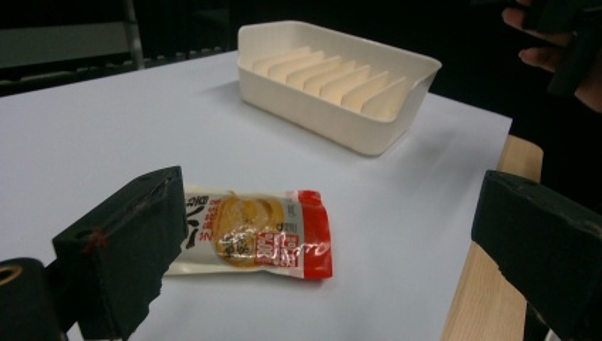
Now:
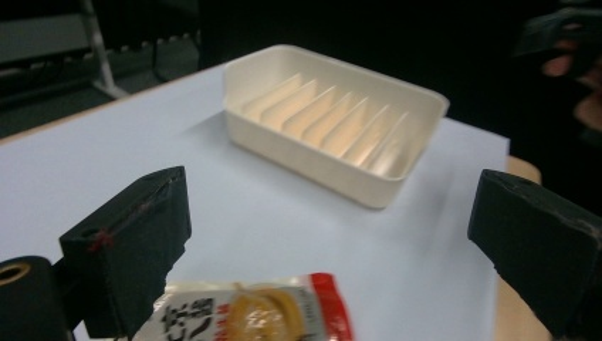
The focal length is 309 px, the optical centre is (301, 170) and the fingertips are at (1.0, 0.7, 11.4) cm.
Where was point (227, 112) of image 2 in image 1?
[239, 71]
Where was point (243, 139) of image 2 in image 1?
[252, 97]
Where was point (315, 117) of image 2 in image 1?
[318, 71]
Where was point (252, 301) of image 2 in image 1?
[241, 200]
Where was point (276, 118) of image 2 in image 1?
[282, 72]
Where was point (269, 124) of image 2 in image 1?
[275, 77]
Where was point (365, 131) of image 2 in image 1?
[363, 84]
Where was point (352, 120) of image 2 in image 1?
[352, 77]
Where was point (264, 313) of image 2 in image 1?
[251, 206]
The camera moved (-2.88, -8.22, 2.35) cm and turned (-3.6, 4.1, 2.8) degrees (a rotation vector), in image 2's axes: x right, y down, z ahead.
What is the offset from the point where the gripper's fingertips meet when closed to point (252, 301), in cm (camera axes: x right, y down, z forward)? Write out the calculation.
Match in image 1: (241, 200)
Lens distortion: small
Without the rotation = (241, 200) rotated by (3.6, -4.1, -2.8) degrees = (219, 184)
Disparity in y = 184 - 301 = -117 px
Pixels from centre = 184 - 170 = 14 px
Depth = (focal length * move down - pixels from centre * move ahead) / disparity = (309 * (-8.22) - 14 * 2.35) / (-117) = (-2539.98 - 32.9) / (-117) = -2572.88 / (-117) = 22.0 cm
Right of the camera = (x - centre x) * depth / focal length = (252 - 301) * 22.0 / 309 = -3.5 cm
Down from the camera = (y - centre y) * depth / focal length = (301 - 170) * 22.0 / 309 = 9.3 cm
From the fingertips = (right, down, depth) - fingertips = (-3.5, 9.3, 22.0) - (1.0, 0.7, 11.4) = (-4.5, 8.6, 10.6) cm
Is that point where the fingertips would close? no
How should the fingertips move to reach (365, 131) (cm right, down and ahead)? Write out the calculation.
Match in image 1: (363, 84)
Lens distortion: small
Without the rotation = (363, 84) rotated by (3.6, -4.1, -2.8) degrees = (337, 61)
Disparity in y = 61 - 131 = -70 px
Pixels from centre = 61 - 170 = -109 px
Depth = (focal length * move down - pixels from centre * move ahead) / disparity = (309 * (-8.22) - (-109) * 2.35) / (-70) = (-2539.98 - (-256.15)) / (-70) = -2283.83 / (-70) = 32.6 cm
Right of the camera = (x - centre x) * depth / focal length = (365 - 301) * 32.6 / 309 = 6.8 cm
Down from the camera = (y - centre y) * depth / focal length = (131 - 170) * 32.6 / 309 = -4.1 cm
From the fingertips = (right, down, depth) - fingertips = (6.8, -4.1, 32.6) - (1.0, 0.7, 11.4) = (5.8, -4.8, 21.2) cm
Is that point where the fingertips would close? no
